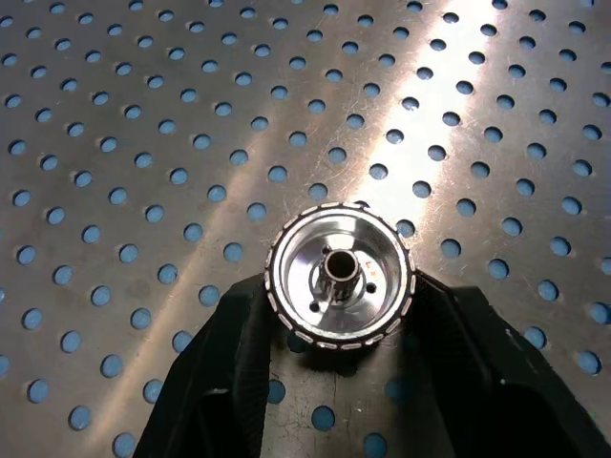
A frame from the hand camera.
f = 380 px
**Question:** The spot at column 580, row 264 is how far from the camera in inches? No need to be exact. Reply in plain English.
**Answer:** Looks like 4 in.

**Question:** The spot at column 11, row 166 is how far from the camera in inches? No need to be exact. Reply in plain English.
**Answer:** Looks like 5 in.

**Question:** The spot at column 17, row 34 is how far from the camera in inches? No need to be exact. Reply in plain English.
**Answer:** Looks like 6 in.

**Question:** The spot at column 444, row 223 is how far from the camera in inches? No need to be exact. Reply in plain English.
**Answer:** Looks like 5 in.

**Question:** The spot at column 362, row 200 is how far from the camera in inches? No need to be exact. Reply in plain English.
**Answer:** Looks like 5 in.

